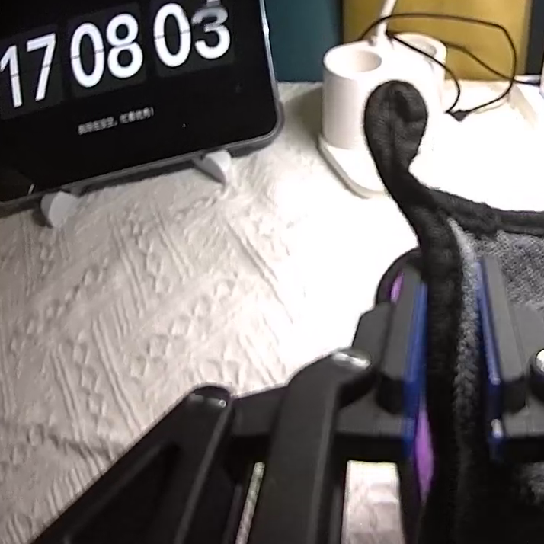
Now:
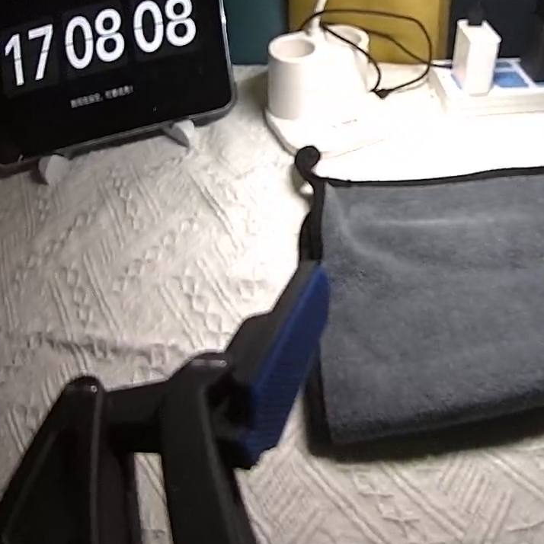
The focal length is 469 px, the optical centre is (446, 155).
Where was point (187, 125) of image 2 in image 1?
[221, 156]
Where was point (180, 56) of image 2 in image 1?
[212, 70]
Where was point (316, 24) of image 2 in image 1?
[381, 31]
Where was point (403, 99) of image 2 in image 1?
[483, 122]
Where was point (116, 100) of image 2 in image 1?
[134, 124]
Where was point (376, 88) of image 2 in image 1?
[451, 109]
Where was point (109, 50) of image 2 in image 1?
[124, 64]
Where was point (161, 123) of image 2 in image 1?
[190, 154]
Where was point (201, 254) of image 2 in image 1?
[245, 330]
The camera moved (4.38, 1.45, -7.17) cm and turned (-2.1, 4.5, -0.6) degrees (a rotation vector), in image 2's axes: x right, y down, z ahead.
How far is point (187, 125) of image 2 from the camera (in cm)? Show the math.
Same point in image 1: (221, 156)
Lens distortion: too large to triangulate
Depth ≈ 36.2 cm
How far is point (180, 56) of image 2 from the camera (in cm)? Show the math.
Same point in image 1: (212, 70)
Lens distortion: too large to triangulate
Depth ≈ 36.0 cm
